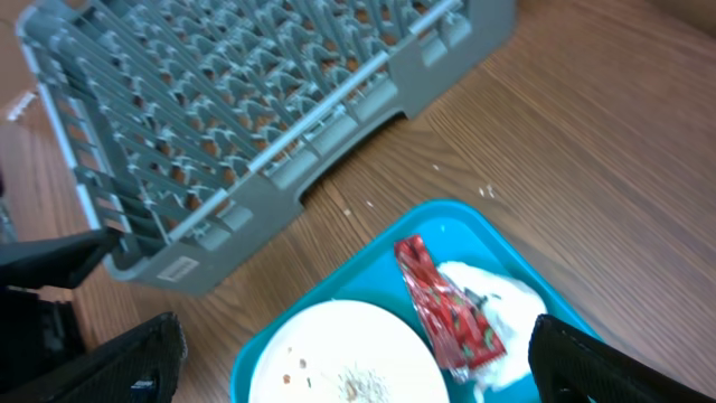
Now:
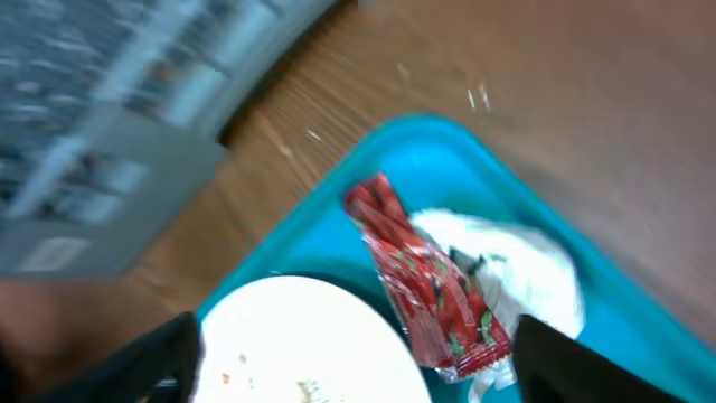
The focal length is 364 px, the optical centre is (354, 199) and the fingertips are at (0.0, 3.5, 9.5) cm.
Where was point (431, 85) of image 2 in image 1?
[453, 178]
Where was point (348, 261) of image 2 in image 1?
[390, 295]
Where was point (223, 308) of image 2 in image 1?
[298, 319]
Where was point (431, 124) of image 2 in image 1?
[454, 205]
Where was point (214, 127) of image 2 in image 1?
[302, 191]
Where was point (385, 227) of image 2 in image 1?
[420, 272]
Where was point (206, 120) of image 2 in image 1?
[300, 186]
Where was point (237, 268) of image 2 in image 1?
[306, 294]
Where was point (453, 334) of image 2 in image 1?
[465, 345]
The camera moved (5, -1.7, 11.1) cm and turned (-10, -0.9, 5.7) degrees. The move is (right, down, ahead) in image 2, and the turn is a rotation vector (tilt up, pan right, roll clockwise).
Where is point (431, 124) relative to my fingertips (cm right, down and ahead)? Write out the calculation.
In image 1: (454, 205)
Lens distortion: small
With the camera's turn undone = (454, 205) rotated by (10, 0.9, -5.7) degrees = (459, 130)
Shift in x = 459 - 431 = 28 px
Pixels from centre = 459 - 354 = 105 px
Depth = (focal length * move right - pixels from centre * move ahead) / shift = (364 * 5 - 105 * 11.1) / 28 = (1820 - 1165.5) / 28 = 654.5 / 28 = 23.4 cm
Right of the camera = (x - centre x) * depth / focal length = (431 - 354) * 23.4 / 364 = 5.0 cm
Down from the camera = (y - centre y) * depth / focal length = (124 - 199) * 23.4 / 364 = -4.8 cm
Offset = (right, down, depth) - fingertips = (5.0, -4.8, 23.4) - (0.0, 3.5, 9.5) = (5.0, -8.3, 13.9) cm
Would closing now pinch that exact spot? no
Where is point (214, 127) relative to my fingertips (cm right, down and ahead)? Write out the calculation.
In image 1: (302, 191)
Lens distortion: small
With the camera's turn undone = (302, 191) rotated by (10, 0.9, -5.7) degrees = (303, 132)
Shift in x = 303 - 214 = 89 px
Pixels from centre = 303 - 354 = -51 px
Depth = (focal length * move right - pixels from centre * move ahead) / shift = (364 * 5 - (-51) * 11.1) / 89 = (1820 - (-566.1)) / 89 = 2386.1 / 89 = 26.8 cm
Right of the camera = (x - centre x) * depth / focal length = (214 - 354) * 26.8 / 364 = -10.3 cm
Down from the camera = (y - centre y) * depth / focal length = (127 - 199) * 26.8 / 364 = -5.3 cm
Offset = (right, down, depth) - fingertips = (-10.3, -5.3, 26.8) - (0.0, 3.5, 9.5) = (-10.3, -8.8, 17.3) cm
Would closing now pinch that exact spot? no
